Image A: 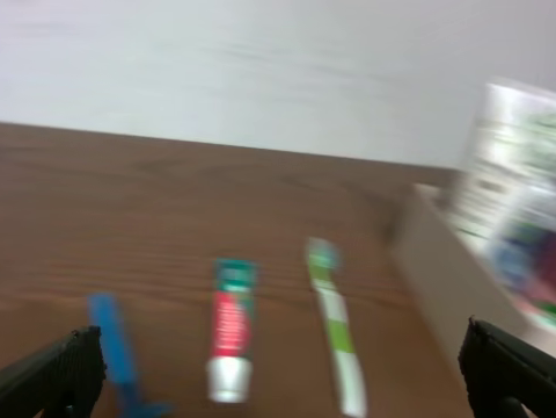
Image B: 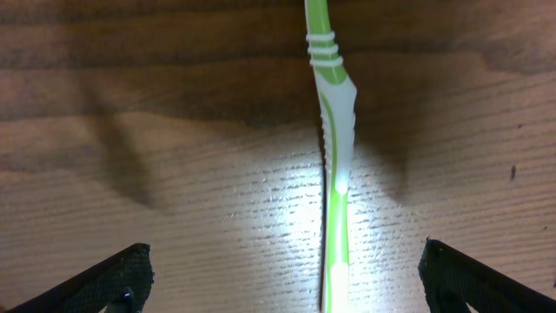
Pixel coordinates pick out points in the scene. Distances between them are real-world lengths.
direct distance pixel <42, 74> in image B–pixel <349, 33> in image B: 10 cm
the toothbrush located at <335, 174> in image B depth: 10 cm
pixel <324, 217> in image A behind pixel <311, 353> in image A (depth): 18 cm
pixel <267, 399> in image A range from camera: 26 cm
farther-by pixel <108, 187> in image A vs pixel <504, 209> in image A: 11 cm
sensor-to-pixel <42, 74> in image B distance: 9 cm
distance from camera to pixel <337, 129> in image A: 63 cm
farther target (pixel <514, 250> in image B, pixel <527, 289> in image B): Pixel <514, 250> in image B
